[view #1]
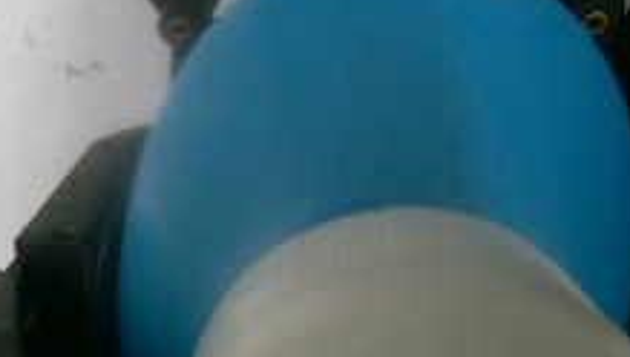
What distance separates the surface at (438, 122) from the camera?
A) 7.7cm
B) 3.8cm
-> A) 7.7cm
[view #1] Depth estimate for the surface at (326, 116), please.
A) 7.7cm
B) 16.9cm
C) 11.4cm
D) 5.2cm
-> A) 7.7cm
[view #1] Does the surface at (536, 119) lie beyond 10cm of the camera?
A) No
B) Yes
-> A) No
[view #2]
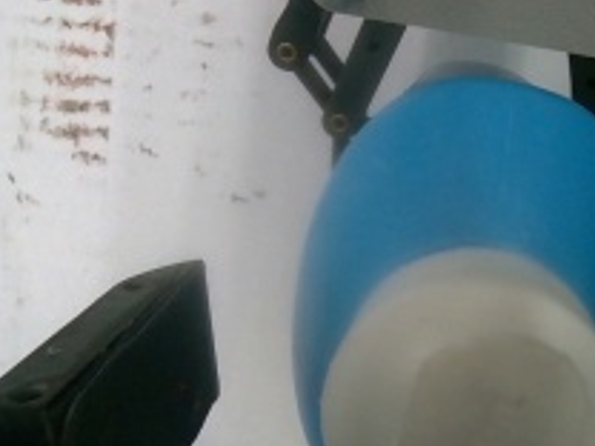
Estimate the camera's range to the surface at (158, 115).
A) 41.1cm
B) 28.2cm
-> B) 28.2cm
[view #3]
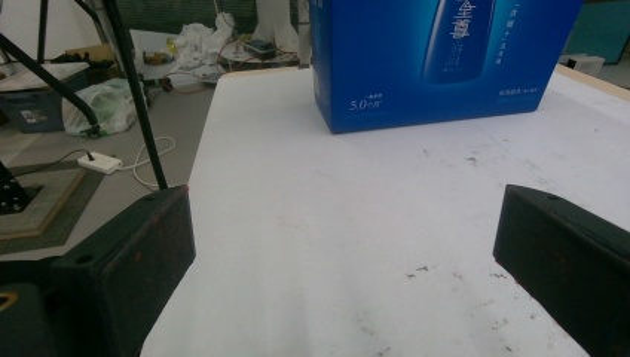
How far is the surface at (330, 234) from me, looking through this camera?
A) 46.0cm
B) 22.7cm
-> B) 22.7cm
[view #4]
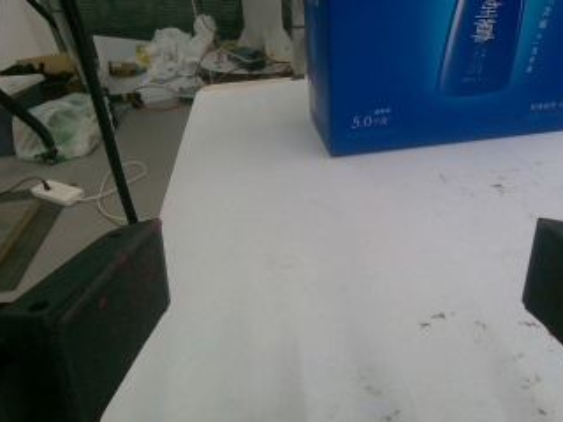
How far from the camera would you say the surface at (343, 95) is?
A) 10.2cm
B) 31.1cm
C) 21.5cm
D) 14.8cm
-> B) 31.1cm
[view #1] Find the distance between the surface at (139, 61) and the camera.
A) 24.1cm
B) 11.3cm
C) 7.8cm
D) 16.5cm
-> A) 24.1cm
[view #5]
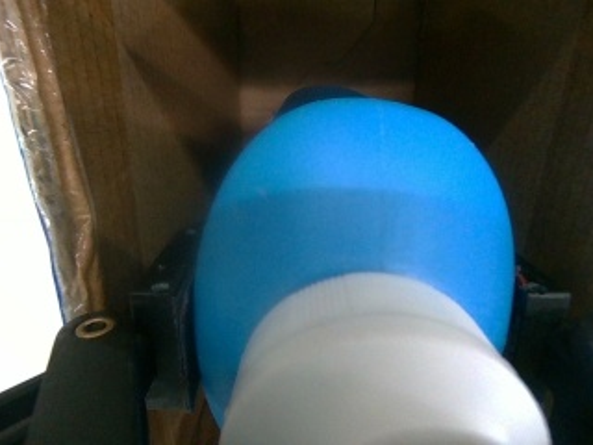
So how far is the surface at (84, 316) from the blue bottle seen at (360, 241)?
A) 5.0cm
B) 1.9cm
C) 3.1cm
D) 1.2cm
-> A) 5.0cm
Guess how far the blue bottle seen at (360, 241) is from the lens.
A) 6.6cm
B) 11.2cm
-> A) 6.6cm
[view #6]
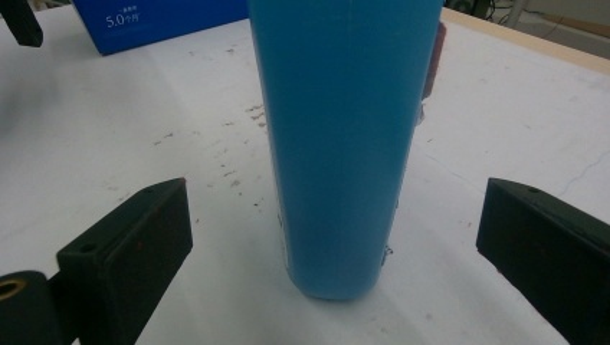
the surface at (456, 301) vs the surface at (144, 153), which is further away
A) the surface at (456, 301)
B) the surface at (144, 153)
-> B) the surface at (144, 153)
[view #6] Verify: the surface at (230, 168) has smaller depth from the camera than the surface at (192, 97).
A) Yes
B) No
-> A) Yes
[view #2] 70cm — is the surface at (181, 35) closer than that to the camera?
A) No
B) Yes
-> B) Yes
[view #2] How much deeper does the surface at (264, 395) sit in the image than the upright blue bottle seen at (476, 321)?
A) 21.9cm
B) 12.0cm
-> A) 21.9cm
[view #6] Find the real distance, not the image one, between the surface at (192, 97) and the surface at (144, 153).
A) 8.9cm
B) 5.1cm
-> A) 8.9cm
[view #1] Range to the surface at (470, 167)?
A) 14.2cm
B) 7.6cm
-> B) 7.6cm
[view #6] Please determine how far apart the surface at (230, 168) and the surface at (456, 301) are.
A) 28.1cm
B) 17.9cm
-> B) 17.9cm
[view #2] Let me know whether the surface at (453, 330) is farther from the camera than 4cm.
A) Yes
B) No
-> A) Yes
